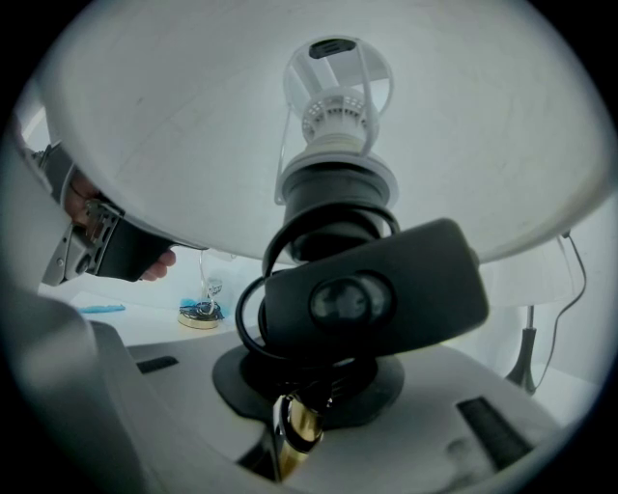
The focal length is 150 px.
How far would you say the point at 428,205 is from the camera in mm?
370

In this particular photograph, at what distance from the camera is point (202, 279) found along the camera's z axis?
0.547m

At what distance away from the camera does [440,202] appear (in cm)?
35.6

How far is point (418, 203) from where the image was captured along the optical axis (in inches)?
14.93

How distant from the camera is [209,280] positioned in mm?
570
